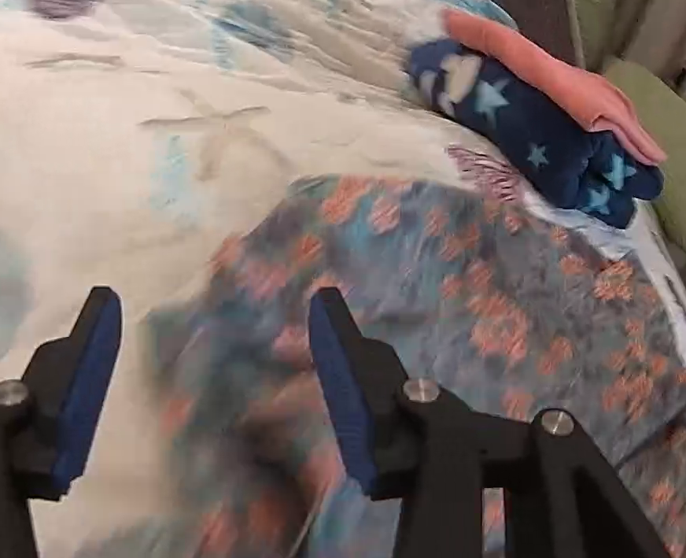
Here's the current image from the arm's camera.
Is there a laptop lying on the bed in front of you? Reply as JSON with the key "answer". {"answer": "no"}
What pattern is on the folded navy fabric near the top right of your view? It has a pattern of light blue stars.
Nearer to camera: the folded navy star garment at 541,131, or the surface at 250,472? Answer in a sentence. The nearer to the camera, of the folded navy star garment at 541,131 and the surface at 250,472, is the surface at 250,472.
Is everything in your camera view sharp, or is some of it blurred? Some of it is blurred, especially the floral fabric around and between the gripper's jaws.
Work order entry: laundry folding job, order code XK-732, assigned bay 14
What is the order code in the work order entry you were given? XK-732
